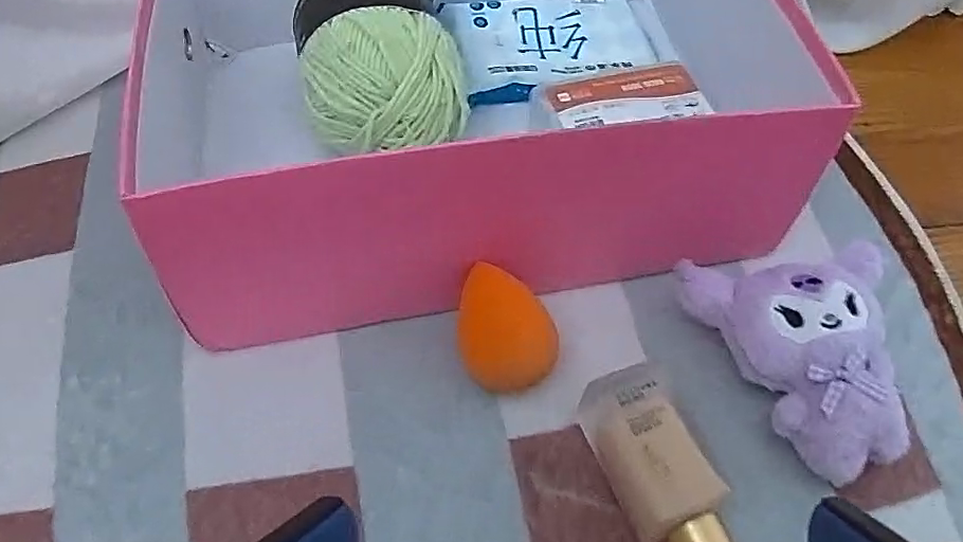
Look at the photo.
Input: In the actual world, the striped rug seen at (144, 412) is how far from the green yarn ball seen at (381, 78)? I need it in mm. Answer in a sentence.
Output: The real-world distance between the striped rug and the green yarn ball is approximately 177 mm.
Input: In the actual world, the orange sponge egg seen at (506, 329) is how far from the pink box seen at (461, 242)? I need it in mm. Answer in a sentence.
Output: The real-world distance between the orange sponge egg and the pink box is approximately 37 mm.
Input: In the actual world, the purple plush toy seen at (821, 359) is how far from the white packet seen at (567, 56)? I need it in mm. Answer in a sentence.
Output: The real-world distance between the purple plush toy and the white packet is approximately 213 mm.
